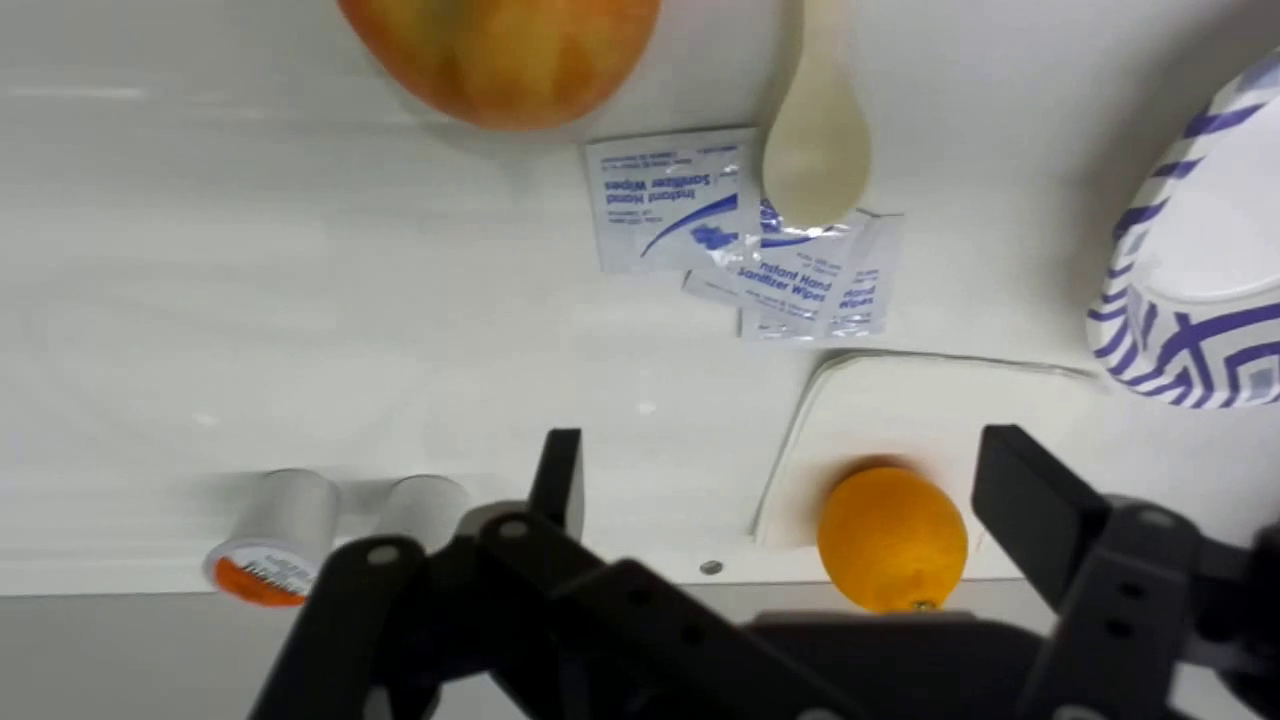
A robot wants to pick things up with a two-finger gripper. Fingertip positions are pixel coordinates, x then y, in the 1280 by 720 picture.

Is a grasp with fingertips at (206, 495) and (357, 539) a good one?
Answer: Yes

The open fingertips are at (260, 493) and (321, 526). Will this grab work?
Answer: No

